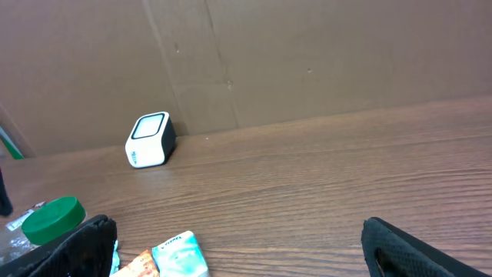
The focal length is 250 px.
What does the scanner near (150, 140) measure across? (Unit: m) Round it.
0.12
